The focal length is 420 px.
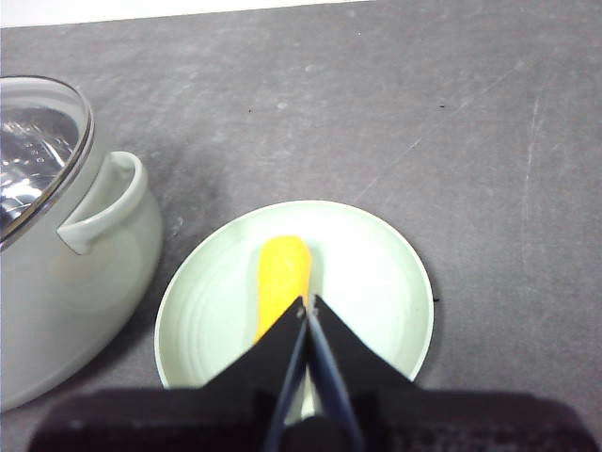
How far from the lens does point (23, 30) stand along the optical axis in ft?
2.763

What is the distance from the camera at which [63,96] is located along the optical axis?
34.0cm

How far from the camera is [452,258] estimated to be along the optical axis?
0.340m

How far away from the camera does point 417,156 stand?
42.3 cm

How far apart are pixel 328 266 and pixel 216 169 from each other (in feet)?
0.615

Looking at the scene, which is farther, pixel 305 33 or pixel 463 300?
pixel 305 33

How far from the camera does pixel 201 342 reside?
322mm

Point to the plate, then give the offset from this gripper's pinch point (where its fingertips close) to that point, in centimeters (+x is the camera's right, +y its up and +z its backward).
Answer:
(376,273), offset (5.4, -1.3, -20.1)

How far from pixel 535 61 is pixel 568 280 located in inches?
11.91

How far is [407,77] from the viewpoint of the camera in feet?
1.690

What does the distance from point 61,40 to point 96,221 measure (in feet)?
2.270

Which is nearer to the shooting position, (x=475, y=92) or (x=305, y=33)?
(x=475, y=92)

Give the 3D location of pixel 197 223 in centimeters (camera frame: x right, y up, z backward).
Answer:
(-10.8, 0.1, -41.2)

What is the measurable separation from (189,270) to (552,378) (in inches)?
10.64

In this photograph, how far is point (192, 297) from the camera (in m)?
0.342

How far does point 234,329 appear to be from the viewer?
1.067ft

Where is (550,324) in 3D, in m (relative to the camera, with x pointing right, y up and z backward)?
(0.167, -0.069, -0.293)

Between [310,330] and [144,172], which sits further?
[144,172]

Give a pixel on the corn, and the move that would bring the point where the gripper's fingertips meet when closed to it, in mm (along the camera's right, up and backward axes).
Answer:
(280, 273), offset (-20, -9, -173)
